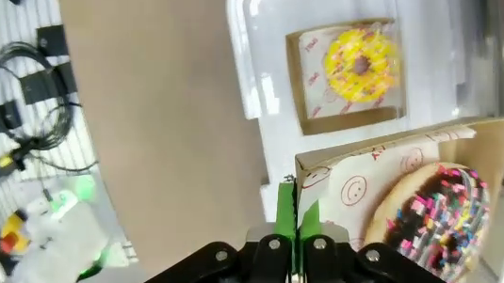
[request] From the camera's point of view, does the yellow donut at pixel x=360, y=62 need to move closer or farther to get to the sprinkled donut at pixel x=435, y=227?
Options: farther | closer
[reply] closer
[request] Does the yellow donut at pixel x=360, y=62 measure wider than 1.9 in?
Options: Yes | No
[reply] Yes
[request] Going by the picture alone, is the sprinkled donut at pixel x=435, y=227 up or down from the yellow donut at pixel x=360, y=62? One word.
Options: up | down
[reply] down
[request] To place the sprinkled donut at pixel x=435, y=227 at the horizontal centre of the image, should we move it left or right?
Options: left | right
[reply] left
